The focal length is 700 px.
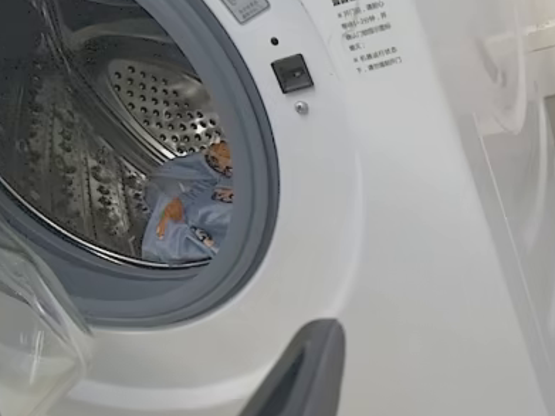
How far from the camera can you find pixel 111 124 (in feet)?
2.682

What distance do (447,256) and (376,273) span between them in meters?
0.051

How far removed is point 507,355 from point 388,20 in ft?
0.782

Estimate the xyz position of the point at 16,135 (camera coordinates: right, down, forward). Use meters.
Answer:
(-0.235, -0.066, 0.725)

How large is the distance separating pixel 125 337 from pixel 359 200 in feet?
0.813

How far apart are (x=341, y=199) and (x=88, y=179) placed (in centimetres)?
38.0

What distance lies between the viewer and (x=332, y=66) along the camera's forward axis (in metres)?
0.415

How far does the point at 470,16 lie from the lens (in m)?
0.473

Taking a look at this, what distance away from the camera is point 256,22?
42.2cm

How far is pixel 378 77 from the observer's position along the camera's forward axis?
0.391 metres

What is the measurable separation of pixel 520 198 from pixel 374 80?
17.8 cm

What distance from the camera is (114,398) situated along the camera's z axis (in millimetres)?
618

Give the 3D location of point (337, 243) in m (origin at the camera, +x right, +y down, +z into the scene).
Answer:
(0.041, 0.025, 0.479)

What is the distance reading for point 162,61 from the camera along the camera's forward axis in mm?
775

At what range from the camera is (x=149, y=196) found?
2.257ft

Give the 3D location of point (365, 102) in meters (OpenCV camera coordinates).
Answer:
(0.050, -0.060, 0.402)

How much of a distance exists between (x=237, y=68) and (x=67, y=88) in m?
0.406

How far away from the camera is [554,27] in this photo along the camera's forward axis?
1.081 meters
